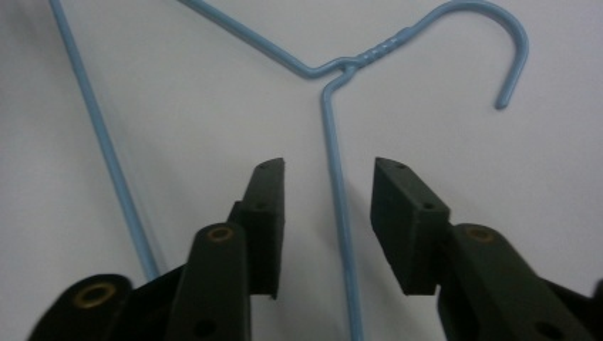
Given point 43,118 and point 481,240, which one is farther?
point 43,118

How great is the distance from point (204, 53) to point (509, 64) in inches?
5.93

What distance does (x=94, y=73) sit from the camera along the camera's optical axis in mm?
158

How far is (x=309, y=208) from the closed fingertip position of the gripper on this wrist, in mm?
22

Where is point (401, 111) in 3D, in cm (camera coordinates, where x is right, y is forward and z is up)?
(4.7, 14.3, 2.7)

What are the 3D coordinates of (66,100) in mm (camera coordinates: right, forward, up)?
(-118, 154, 35)

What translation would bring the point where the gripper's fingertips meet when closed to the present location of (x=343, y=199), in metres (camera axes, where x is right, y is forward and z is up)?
(0.009, 0.018, -0.006)

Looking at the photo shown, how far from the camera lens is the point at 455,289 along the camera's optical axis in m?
0.066

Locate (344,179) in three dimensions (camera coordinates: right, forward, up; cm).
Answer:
(1.9, 13.4, -0.4)

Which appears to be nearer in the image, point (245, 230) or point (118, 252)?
point (245, 230)

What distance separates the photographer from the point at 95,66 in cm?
16.0

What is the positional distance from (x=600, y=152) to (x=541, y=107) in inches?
1.16

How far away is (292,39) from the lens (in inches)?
6.24

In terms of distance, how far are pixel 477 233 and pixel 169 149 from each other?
12.7 centimetres

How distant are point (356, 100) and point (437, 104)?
0.037 metres

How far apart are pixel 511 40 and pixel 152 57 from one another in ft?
0.593

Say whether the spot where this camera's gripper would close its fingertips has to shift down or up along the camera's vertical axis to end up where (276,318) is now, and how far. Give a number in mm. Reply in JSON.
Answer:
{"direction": "down", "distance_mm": 51}

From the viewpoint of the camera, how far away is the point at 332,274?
12.3cm

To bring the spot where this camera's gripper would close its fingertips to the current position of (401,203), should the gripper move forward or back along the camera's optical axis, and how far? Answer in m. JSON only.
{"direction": "back", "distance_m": 0.034}

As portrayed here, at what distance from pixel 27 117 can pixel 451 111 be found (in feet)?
0.672

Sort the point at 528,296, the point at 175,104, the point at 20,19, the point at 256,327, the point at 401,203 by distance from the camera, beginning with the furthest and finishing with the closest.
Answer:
the point at 20,19
the point at 175,104
the point at 256,327
the point at 401,203
the point at 528,296

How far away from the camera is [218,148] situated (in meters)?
0.142

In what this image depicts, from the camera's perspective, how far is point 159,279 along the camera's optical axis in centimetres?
6.5

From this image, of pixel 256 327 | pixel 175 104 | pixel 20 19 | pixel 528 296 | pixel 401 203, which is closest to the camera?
pixel 528 296

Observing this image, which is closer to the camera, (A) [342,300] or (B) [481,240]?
(B) [481,240]

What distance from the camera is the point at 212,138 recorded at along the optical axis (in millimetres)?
144

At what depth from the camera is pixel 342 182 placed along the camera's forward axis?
0.133 meters
